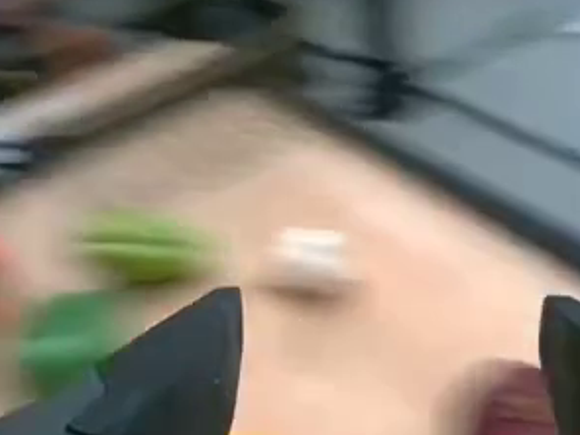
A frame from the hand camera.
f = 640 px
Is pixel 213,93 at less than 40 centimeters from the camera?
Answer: no
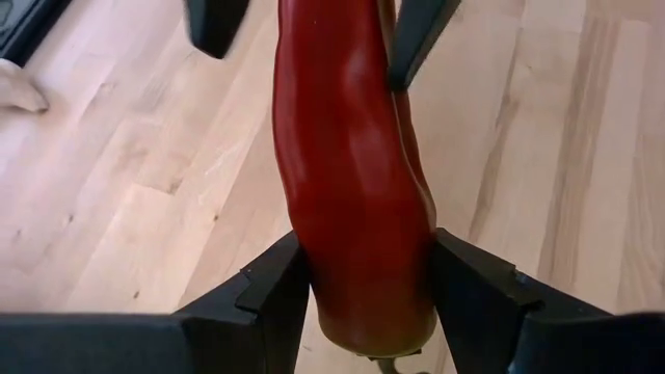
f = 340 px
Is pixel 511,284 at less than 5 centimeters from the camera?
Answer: no
